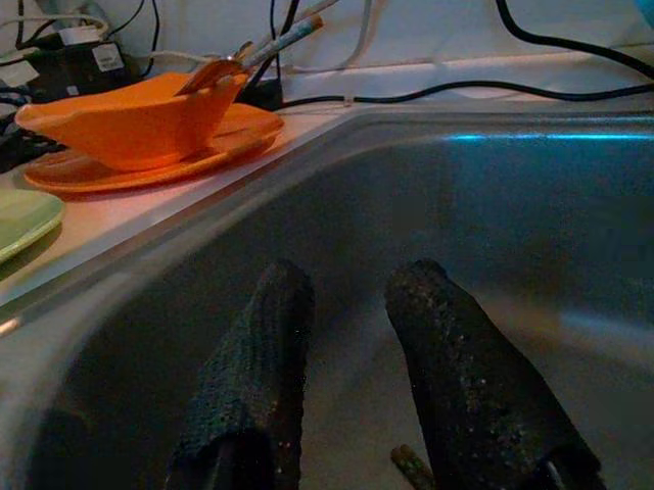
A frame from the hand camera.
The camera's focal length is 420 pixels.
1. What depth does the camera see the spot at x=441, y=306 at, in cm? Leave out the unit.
7.6
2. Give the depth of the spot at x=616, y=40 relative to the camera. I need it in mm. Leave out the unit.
304
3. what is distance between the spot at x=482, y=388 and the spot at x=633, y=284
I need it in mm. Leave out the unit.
301
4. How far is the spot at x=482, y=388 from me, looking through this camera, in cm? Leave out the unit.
6.1
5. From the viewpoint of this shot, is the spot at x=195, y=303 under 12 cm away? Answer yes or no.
No
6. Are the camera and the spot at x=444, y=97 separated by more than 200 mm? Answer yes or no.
Yes
